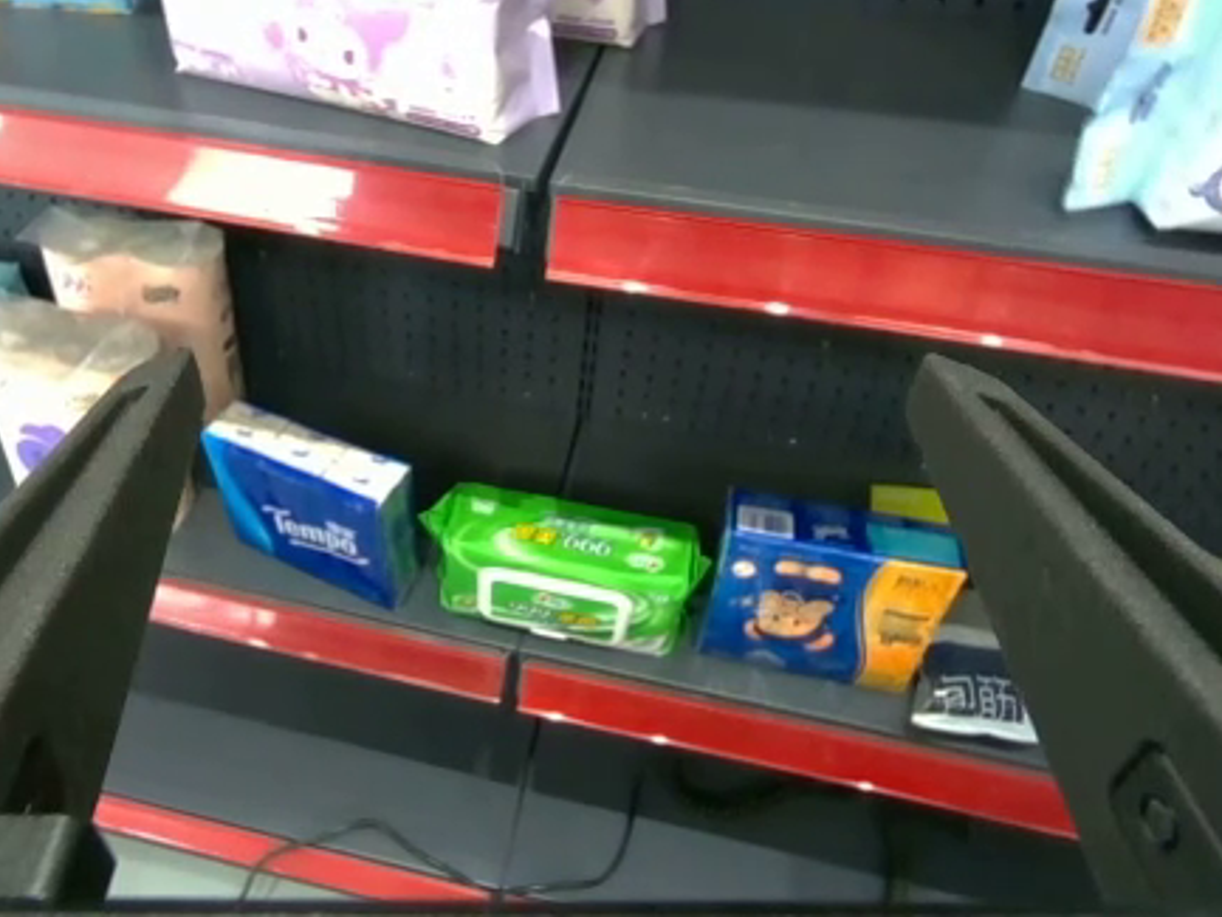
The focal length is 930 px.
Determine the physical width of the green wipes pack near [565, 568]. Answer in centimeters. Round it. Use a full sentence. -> The real width of the green wipes pack near [565, 568] is roughly 10cm.
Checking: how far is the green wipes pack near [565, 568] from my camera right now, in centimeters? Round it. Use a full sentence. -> Looking through the camera, the green wipes pack near [565, 568] is about 64cm away.
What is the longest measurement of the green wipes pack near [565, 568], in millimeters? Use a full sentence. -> Taking its longest dimension, the green wipes pack near [565, 568] measures about 172mm.
